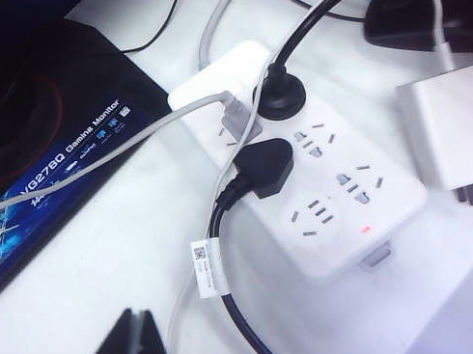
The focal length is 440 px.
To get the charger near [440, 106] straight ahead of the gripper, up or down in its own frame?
In gripper coordinates, the vertical direction toward the charger near [440, 106] is down.
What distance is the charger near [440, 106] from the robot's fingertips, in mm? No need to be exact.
The fingertips are 248 millimetres from the charger near [440, 106].
